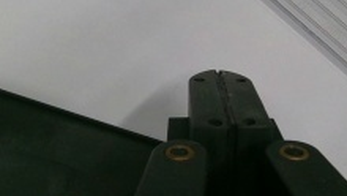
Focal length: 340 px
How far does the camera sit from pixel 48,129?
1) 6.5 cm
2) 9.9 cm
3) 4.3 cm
2) 9.9 cm
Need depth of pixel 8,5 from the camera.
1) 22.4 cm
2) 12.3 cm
2) 12.3 cm
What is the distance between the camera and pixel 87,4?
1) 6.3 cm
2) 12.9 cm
2) 12.9 cm
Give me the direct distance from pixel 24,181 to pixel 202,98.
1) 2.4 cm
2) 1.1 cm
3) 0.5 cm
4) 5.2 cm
4) 5.2 cm
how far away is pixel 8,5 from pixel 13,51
1.8 cm.
